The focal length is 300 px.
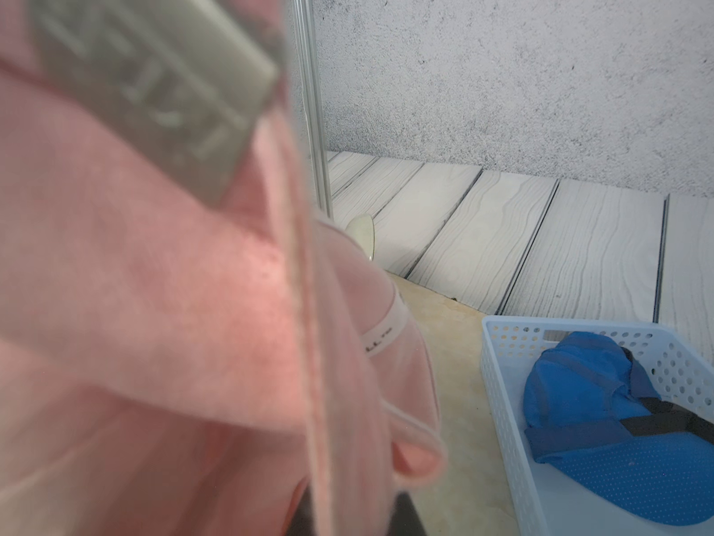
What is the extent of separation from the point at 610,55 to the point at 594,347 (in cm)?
33.9

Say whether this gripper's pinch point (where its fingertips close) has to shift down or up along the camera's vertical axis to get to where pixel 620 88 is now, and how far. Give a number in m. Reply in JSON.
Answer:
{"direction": "up", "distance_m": 0.260}

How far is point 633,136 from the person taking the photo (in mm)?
388

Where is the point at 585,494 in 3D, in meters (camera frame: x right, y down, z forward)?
(0.245, 0.226, 0.309)

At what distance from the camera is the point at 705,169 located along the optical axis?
1.166ft

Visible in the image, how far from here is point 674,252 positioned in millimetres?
383

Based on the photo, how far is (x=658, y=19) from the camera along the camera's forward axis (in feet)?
1.12

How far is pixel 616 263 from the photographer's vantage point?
0.43m

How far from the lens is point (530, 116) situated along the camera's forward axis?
45.5 centimetres

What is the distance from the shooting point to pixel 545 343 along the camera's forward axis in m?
0.43

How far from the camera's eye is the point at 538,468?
334mm

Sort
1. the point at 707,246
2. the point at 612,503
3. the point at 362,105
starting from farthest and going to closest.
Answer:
the point at 362,105 > the point at 707,246 > the point at 612,503

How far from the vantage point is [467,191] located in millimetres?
554

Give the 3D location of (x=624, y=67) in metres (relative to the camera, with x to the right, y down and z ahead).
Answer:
(0.318, -0.222, 0.372)

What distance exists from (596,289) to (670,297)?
3.06 inches

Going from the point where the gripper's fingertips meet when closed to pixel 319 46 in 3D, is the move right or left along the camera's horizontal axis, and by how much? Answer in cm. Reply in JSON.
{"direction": "left", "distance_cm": 8.1}

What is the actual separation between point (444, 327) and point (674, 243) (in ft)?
1.04

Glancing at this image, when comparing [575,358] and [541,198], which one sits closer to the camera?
[575,358]

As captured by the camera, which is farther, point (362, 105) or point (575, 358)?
point (362, 105)

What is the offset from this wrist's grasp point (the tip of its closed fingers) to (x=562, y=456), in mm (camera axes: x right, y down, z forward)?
(235, 145, 241)

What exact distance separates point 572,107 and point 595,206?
13.0cm

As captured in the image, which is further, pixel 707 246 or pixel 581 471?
pixel 707 246

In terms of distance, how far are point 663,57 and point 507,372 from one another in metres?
0.39

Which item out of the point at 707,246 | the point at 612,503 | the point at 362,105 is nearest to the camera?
the point at 612,503

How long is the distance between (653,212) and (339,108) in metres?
0.58

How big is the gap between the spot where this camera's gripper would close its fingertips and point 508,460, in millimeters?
317

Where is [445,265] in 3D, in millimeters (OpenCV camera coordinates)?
(183, -2, 623)
